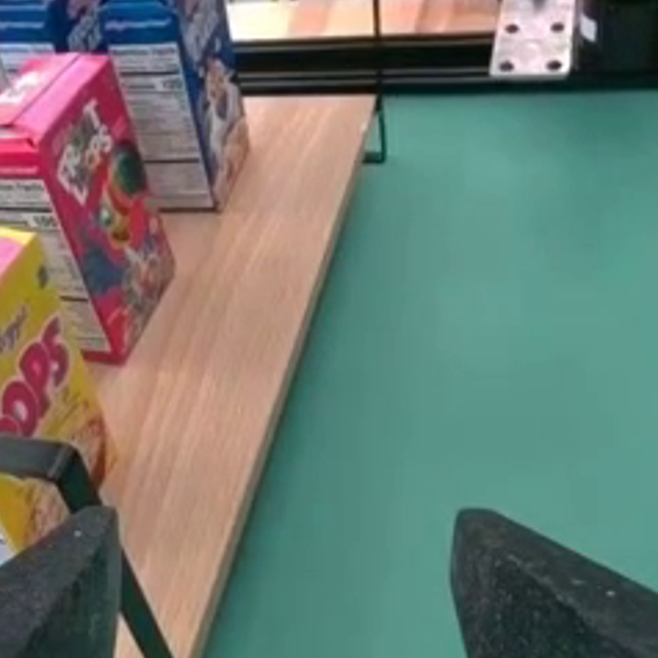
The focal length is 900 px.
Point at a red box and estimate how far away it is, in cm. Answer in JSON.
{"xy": [48, 150], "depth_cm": 35.1}
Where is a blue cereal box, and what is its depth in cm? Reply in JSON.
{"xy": [164, 20], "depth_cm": 42.0}
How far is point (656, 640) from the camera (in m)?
0.071
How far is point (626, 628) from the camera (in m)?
0.073
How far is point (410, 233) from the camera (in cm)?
52.0
